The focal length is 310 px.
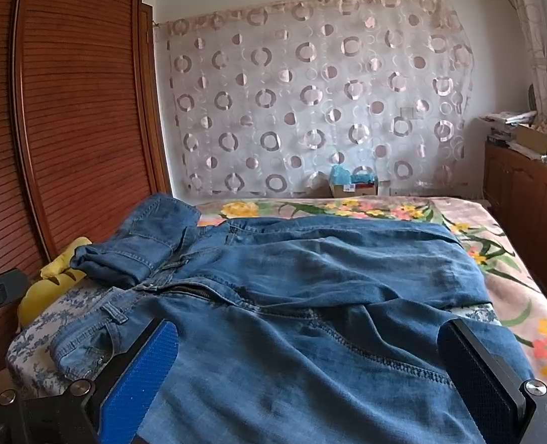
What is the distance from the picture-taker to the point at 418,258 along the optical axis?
0.337m

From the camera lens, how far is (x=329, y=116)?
6.779 ft

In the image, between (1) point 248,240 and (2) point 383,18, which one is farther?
(2) point 383,18

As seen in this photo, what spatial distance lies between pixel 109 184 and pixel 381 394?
1286 millimetres

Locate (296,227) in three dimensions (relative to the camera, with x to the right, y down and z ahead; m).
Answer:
(0.034, 0.008, 0.471)

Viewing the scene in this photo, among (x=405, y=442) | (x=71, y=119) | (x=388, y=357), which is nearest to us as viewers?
(x=405, y=442)

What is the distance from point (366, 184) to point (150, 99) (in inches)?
55.67

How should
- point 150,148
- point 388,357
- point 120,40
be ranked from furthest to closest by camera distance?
1. point 150,148
2. point 120,40
3. point 388,357

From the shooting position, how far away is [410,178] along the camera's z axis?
2036 millimetres

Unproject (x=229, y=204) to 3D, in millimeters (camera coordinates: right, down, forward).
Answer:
(-216, -86, 1538)

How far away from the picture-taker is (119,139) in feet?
4.065

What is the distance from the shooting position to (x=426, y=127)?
1.894 meters

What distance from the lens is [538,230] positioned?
123.1 cm

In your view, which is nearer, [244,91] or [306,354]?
[306,354]

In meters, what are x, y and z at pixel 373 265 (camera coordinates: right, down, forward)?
(0.113, 0.049, 0.343)

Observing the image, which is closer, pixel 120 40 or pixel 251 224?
pixel 251 224

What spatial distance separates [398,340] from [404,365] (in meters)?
0.026

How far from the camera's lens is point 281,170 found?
226.6 cm

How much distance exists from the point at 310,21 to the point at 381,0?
52.1 cm

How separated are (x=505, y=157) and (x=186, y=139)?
229.0 centimetres

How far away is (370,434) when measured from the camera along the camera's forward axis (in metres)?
0.161

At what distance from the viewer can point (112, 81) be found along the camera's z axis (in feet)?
3.771

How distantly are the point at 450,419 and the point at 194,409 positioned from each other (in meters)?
0.181
